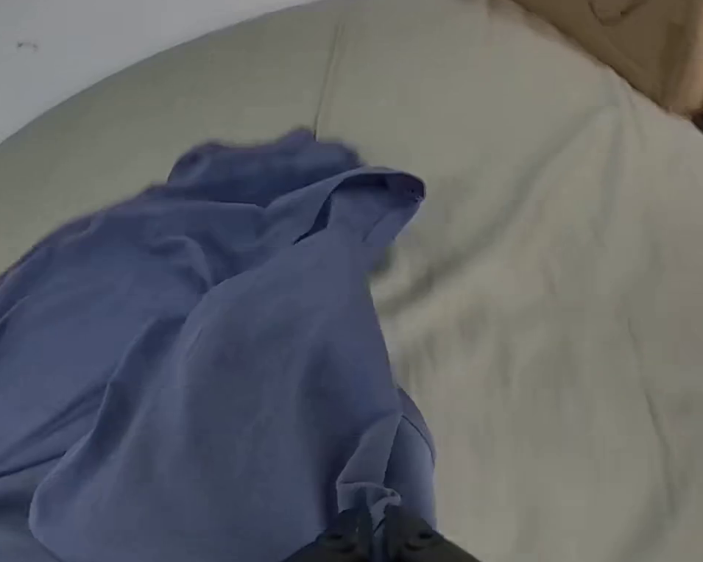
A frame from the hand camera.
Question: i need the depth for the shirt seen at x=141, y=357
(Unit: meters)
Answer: 0.225 m

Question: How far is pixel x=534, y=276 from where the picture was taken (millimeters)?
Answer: 247 mm

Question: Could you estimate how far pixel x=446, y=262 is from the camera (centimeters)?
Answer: 26.4 cm

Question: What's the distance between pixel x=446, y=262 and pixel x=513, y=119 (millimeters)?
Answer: 187 mm

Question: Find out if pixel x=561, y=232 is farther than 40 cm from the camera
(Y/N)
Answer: N

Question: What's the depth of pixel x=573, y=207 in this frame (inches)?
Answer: 10.9 in

